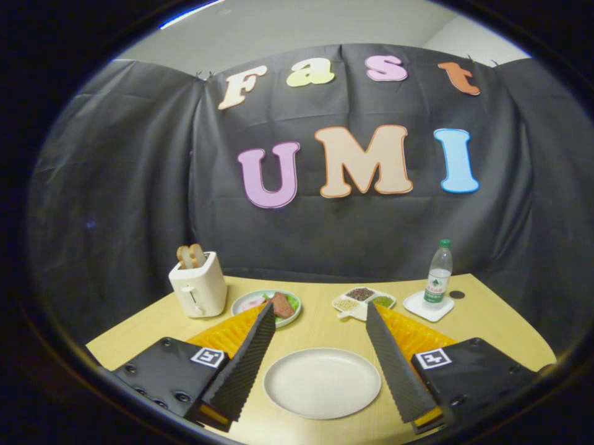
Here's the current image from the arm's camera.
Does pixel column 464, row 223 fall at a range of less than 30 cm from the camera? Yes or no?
no
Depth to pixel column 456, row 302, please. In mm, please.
409
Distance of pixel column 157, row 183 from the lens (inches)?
39.2
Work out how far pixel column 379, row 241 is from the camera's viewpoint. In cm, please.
74.6
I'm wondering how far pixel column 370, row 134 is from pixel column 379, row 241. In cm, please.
49.5
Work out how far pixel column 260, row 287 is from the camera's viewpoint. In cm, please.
73.1
